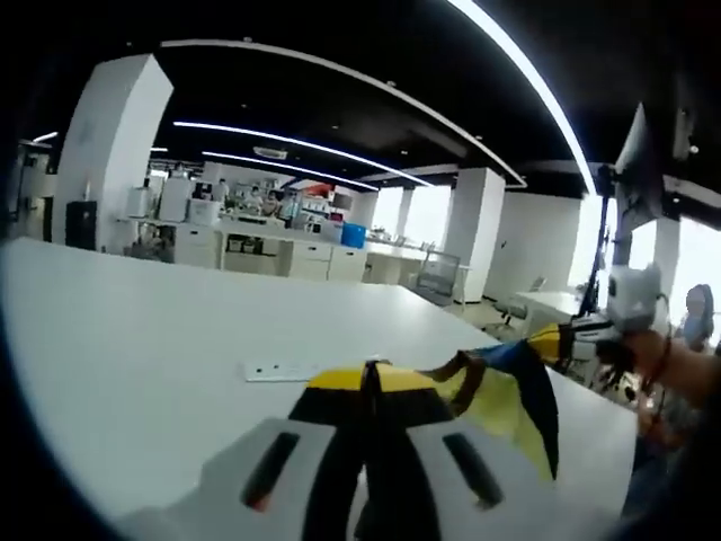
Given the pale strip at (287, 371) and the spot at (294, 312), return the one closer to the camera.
The pale strip at (287, 371)
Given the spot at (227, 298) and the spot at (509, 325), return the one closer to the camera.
The spot at (227, 298)
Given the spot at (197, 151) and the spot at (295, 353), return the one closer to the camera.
The spot at (295, 353)
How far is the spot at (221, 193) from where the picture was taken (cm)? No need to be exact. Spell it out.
Four hundred seventy-four centimetres
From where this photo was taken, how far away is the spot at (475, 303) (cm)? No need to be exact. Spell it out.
Four hundred thirty centimetres
